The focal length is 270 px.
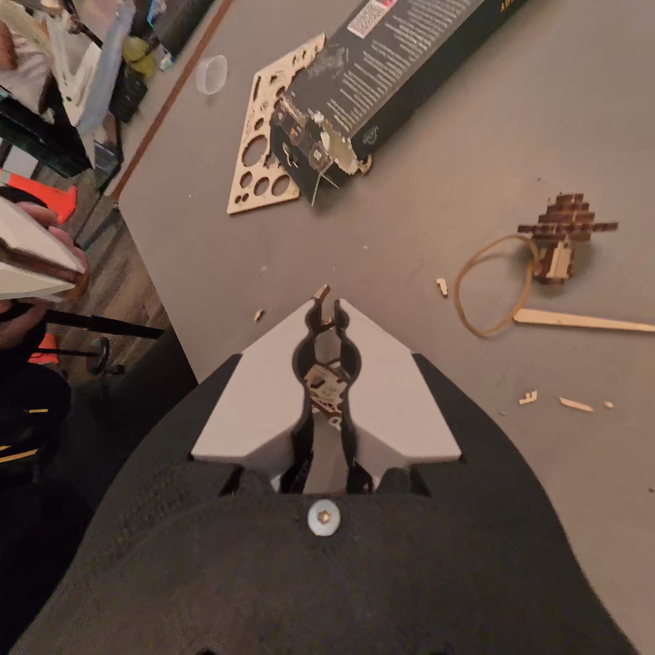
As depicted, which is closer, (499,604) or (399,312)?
(499,604)

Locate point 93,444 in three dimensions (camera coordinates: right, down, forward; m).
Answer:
(-0.265, 0.132, 0.311)

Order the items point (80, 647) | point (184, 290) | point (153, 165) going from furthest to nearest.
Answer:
point (153, 165)
point (184, 290)
point (80, 647)

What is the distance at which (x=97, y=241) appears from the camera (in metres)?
2.23

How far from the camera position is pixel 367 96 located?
0.18 metres

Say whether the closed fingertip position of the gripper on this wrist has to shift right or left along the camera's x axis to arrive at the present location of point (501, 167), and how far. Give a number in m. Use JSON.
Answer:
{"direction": "right", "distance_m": 0.101}

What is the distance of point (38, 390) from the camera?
0.36m

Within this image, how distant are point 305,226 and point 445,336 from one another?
14.2cm

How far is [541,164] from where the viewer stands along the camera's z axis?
150 millimetres

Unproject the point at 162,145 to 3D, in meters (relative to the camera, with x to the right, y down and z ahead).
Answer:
(-0.235, -0.259, 0.391)

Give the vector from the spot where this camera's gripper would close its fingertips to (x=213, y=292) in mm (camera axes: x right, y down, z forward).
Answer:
(-113, -20, 118)

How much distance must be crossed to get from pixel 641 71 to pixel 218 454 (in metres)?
0.25

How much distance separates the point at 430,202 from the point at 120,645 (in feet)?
0.69

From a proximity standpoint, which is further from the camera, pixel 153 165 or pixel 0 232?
pixel 153 165

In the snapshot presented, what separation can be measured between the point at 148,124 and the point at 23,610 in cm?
56.1

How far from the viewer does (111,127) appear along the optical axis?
1.590 feet

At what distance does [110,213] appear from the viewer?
2.20 m

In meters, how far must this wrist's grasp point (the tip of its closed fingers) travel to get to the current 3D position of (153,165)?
0.41

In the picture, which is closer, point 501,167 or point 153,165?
point 501,167

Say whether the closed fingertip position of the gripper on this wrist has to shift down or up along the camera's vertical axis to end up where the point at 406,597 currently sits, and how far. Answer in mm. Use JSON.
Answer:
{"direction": "down", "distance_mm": 55}

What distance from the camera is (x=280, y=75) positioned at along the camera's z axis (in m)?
0.28

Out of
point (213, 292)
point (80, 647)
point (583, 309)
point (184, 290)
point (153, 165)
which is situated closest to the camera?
point (80, 647)

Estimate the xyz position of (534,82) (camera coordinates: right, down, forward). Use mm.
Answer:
(120, -142, 159)

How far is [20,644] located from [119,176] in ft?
1.88

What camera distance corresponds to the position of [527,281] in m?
0.13

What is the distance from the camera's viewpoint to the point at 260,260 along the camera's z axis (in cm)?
24.6

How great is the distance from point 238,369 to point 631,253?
0.18 m
